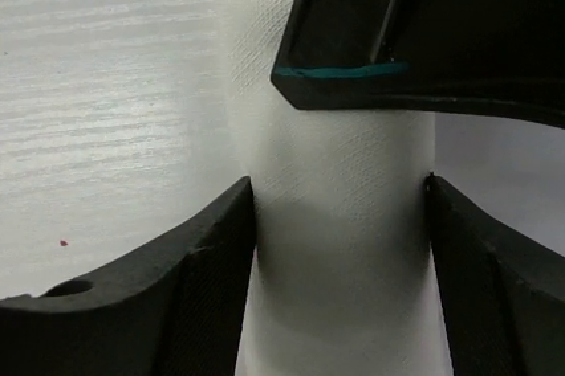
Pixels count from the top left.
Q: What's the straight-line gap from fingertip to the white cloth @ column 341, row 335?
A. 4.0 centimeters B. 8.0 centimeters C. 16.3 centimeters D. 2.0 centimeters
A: A
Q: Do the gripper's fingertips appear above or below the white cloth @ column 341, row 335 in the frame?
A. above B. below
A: A
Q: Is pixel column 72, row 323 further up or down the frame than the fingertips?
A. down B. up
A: A
